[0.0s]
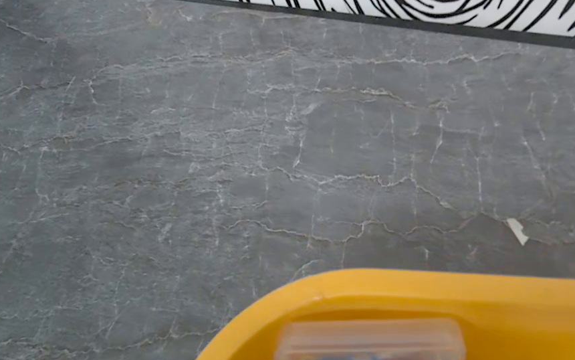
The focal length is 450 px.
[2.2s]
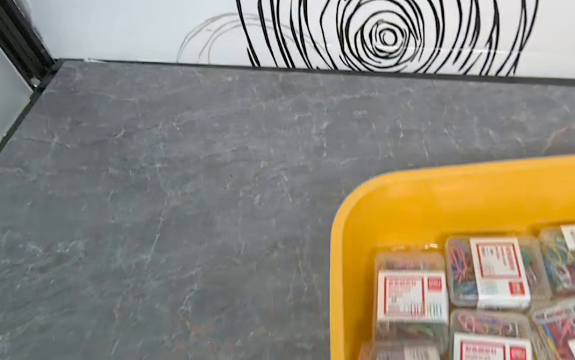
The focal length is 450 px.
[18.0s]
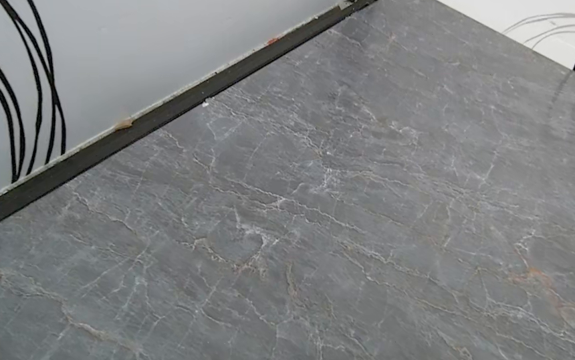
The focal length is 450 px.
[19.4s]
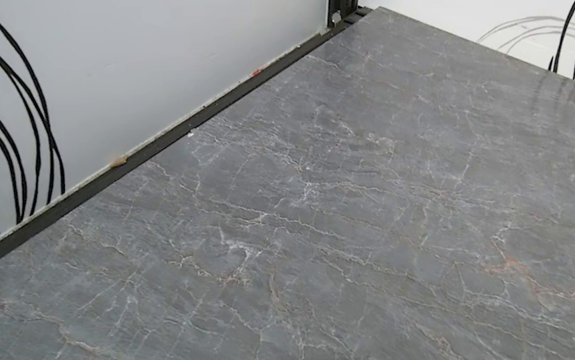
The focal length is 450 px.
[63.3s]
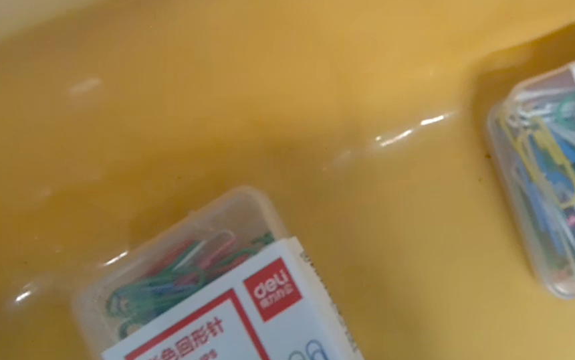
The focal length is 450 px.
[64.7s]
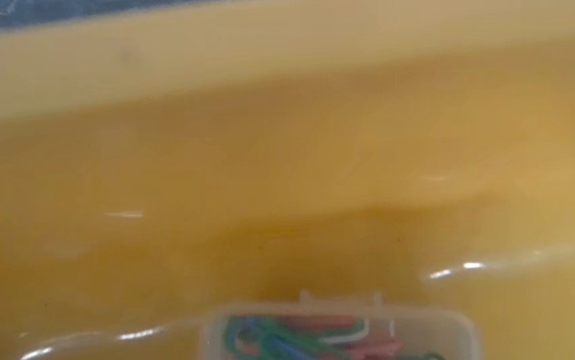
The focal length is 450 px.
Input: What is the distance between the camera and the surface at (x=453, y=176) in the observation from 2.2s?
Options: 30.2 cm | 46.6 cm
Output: 30.2 cm
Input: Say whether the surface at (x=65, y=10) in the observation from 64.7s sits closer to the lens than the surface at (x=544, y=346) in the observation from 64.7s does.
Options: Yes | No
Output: No
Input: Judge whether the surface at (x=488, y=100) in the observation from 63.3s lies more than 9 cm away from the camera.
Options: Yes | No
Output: Yes
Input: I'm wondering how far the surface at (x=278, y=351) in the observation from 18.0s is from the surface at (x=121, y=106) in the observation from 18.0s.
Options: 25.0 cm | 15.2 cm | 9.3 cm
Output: 25.0 cm
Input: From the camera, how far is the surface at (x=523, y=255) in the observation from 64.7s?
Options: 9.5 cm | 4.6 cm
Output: 9.5 cm
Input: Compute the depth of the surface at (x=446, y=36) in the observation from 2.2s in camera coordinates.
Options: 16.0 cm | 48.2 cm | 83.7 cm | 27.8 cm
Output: 48.2 cm
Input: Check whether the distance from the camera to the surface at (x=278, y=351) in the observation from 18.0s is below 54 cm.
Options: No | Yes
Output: Yes
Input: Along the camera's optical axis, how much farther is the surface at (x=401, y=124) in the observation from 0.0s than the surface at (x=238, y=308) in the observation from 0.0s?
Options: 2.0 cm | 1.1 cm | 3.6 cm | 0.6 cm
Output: 3.6 cm
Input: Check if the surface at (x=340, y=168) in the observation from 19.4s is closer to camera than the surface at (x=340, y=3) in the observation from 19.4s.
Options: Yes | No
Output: Yes
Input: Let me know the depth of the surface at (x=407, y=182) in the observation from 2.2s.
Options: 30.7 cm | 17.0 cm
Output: 30.7 cm
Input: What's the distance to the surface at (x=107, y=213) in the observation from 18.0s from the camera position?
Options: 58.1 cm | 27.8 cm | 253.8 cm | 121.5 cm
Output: 27.8 cm
